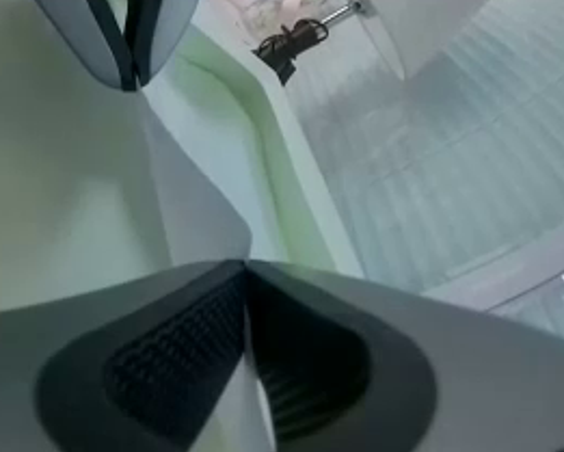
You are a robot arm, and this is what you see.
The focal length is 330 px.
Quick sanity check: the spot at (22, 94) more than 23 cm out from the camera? no
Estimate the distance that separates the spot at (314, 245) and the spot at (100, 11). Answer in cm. Looks like 19.7 cm.
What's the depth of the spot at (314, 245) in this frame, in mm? Roughly 243 mm from the viewpoint.
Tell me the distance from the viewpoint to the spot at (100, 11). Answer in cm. The spot at (100, 11) sits about 9.1 cm away.
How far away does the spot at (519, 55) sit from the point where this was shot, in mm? It's 328 mm away.
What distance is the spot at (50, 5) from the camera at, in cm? I'd estimate 8.0 cm.
